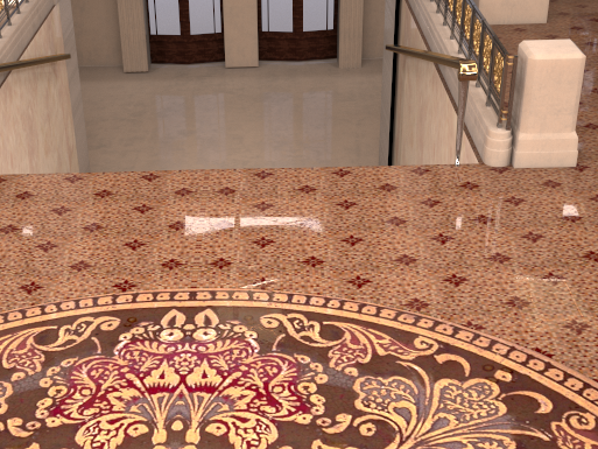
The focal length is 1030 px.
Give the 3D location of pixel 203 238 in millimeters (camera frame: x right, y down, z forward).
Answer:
(-619, 92, 6643)

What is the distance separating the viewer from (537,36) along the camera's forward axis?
10552 millimetres

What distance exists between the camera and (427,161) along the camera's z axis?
10.2 metres

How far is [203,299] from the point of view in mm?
5958

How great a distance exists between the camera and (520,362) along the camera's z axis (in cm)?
536

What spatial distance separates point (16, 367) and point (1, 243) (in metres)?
1.51

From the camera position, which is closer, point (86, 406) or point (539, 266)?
point (86, 406)

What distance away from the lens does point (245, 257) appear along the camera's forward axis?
641cm

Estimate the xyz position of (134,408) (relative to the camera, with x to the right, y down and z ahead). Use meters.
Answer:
(-0.81, 0.91, 4.99)

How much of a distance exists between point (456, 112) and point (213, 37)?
11.6 metres

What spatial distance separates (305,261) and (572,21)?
587 centimetres

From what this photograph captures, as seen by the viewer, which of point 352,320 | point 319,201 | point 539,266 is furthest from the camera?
point 319,201

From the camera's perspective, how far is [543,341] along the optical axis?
18.1 feet

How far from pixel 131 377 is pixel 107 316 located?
0.65 metres

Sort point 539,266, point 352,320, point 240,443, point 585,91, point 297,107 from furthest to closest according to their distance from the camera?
point 297,107 → point 585,91 → point 539,266 → point 352,320 → point 240,443

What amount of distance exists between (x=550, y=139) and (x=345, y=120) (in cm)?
962

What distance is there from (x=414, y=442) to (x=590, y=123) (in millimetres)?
4441

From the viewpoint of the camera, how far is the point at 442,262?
20.8ft

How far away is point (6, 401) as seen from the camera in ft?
16.5

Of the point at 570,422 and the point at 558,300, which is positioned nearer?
the point at 570,422

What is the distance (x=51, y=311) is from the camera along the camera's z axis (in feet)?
19.1

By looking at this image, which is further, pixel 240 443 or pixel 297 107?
pixel 297 107

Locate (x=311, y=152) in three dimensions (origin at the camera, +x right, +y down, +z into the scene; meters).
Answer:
(0.18, -1.08, 15.86)
